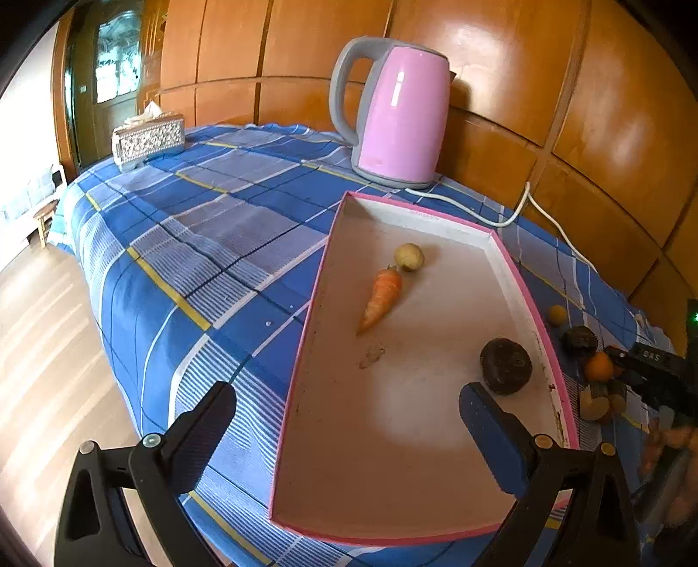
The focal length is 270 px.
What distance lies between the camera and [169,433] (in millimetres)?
64

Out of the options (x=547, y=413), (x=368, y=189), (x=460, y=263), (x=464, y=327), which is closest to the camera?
(x=547, y=413)

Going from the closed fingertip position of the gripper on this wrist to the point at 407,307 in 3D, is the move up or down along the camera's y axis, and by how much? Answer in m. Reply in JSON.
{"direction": "up", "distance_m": 0.032}

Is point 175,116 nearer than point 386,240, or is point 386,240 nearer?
point 386,240

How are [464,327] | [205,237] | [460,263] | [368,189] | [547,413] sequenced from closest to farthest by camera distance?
[547,413] < [464,327] < [205,237] < [460,263] < [368,189]

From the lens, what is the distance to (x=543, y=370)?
168mm

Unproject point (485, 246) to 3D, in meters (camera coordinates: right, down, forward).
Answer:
(0.171, -0.071, 0.294)

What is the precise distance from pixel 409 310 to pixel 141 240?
0.926ft

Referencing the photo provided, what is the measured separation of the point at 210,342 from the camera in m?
0.16

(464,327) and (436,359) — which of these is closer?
(436,359)

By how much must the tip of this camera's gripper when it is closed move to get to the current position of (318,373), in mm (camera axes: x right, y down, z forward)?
(-17, 8, 29)

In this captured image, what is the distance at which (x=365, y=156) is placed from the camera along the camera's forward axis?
14.61 inches

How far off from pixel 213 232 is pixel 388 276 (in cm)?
18.2

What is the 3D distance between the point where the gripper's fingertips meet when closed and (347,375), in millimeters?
33

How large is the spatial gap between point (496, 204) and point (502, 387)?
0.43 meters

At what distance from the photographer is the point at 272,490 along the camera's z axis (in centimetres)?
8.5

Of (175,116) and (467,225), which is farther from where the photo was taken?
(175,116)

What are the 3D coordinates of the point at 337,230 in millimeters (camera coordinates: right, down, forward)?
(-8, -68, 242)

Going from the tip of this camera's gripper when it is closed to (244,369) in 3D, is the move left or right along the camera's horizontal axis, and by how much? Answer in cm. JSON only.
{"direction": "left", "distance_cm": 6.3}

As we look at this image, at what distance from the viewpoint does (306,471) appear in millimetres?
118

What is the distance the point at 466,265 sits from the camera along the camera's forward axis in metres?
0.27

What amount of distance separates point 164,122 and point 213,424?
2.044 feet

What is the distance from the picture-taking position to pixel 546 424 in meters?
0.14

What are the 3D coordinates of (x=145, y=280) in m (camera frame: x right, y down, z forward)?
(-0.179, -0.021, 0.190)

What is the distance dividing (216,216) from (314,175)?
180mm

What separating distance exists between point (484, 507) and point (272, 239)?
279mm

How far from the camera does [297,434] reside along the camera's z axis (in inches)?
5.16
